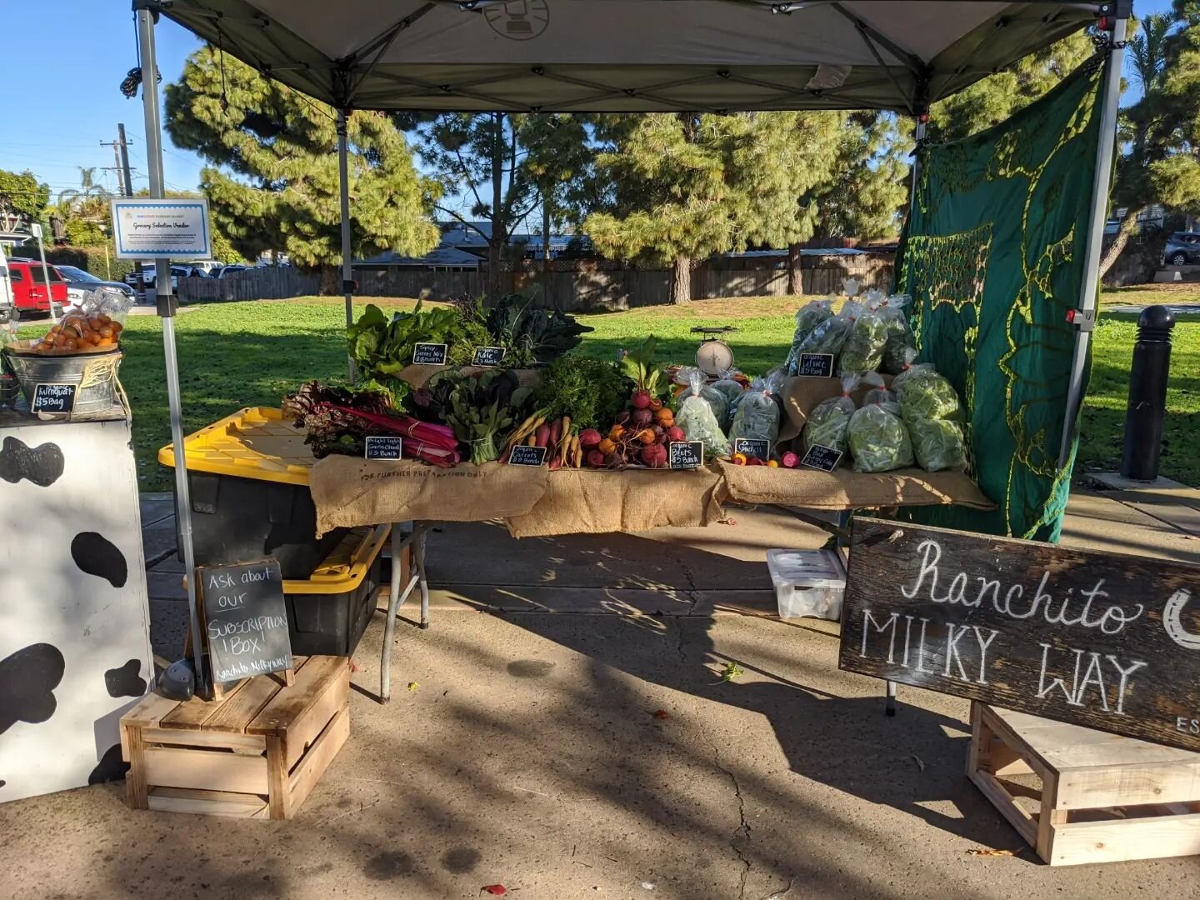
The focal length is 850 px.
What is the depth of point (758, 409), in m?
4.141
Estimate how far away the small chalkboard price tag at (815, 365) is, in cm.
441.4
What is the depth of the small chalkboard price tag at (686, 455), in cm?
370.3
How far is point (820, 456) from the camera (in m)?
3.848
